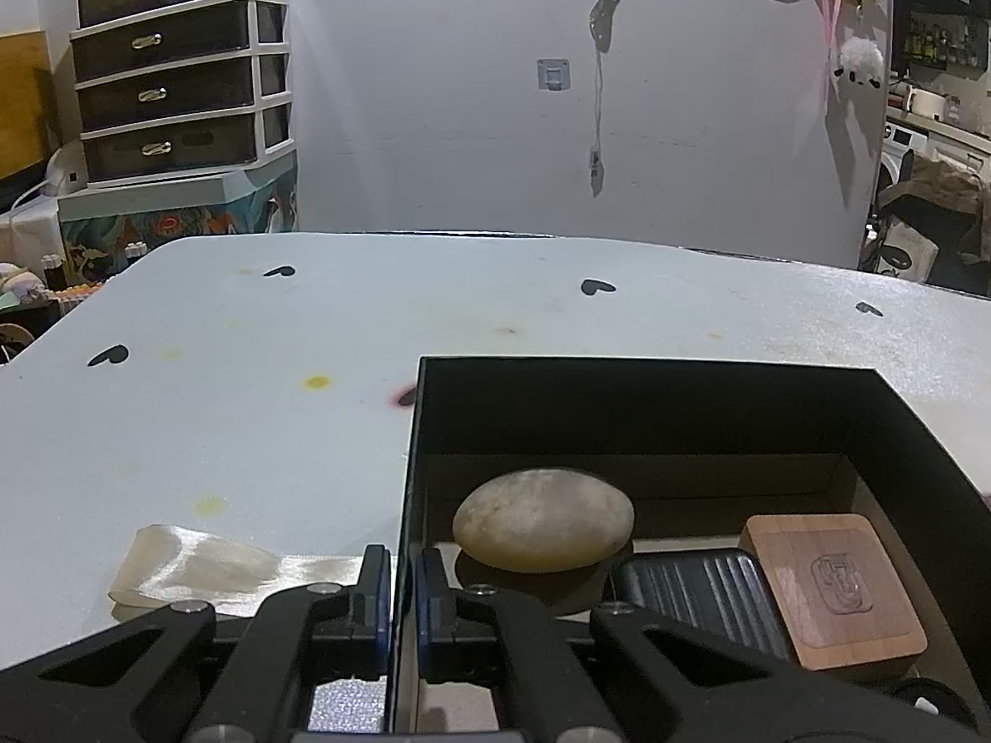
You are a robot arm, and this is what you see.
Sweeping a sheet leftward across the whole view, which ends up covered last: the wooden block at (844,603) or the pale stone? the pale stone
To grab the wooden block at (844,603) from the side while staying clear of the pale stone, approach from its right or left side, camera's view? right
